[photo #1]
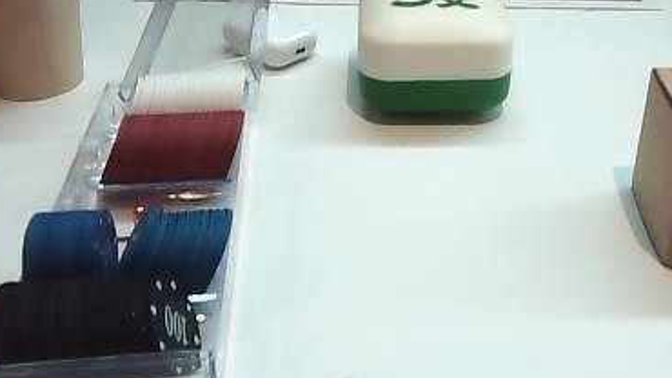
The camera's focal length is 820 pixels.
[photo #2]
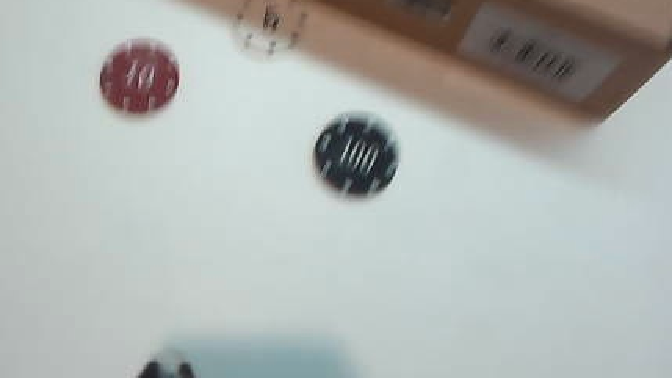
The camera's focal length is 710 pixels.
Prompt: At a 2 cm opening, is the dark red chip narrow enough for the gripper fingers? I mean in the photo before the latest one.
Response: no

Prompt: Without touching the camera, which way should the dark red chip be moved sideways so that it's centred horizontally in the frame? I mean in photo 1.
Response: right

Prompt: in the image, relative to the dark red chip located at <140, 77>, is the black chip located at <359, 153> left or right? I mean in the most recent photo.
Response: right

